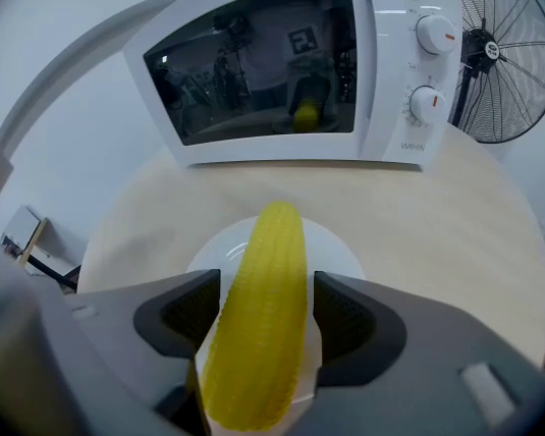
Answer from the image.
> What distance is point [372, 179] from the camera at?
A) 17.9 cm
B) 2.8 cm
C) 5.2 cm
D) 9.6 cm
A) 17.9 cm
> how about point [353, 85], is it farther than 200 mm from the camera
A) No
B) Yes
A) No
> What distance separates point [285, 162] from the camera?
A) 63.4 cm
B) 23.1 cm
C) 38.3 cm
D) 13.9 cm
B) 23.1 cm
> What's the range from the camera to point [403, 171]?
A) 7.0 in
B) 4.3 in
A) 7.0 in
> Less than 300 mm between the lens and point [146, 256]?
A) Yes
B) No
A) Yes
